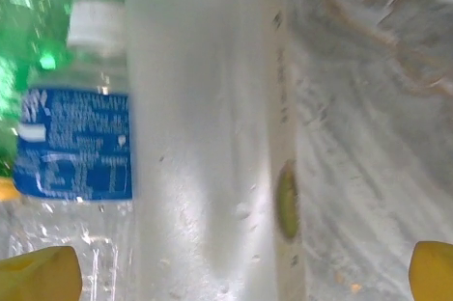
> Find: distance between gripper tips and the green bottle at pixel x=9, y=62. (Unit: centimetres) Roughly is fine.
16
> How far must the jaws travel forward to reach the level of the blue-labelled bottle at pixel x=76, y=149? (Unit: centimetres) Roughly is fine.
6
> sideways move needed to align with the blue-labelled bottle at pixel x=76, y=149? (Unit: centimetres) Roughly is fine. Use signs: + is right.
-7
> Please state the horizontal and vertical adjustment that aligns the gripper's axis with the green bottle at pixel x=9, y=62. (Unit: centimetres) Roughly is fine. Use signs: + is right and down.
[-11, -2]
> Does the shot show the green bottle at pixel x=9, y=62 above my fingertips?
yes
